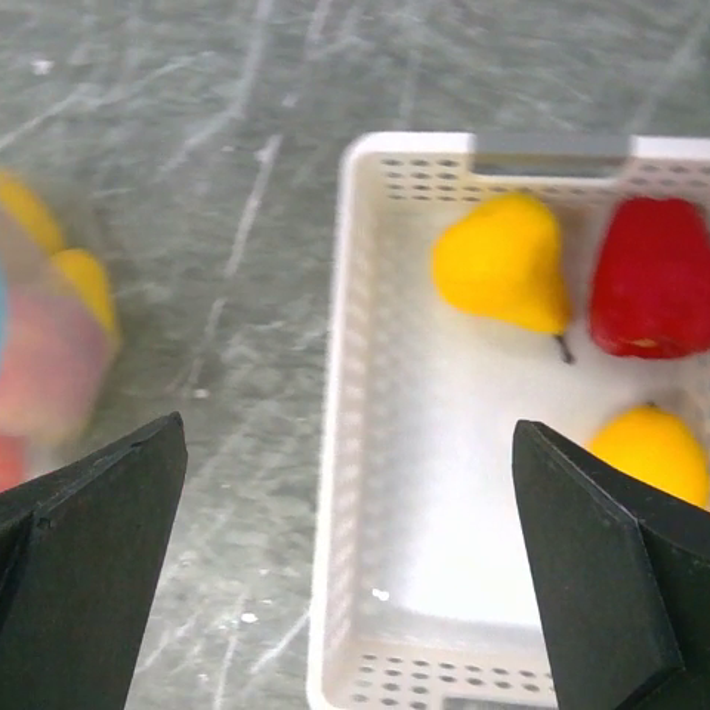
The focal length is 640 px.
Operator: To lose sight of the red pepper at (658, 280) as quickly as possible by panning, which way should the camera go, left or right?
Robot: Left.
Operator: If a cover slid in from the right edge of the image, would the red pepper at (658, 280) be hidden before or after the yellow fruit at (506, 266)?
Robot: Before.
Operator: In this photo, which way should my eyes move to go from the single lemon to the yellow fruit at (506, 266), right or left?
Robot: Left.
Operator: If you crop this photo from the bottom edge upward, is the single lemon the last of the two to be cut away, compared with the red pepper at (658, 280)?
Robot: No.
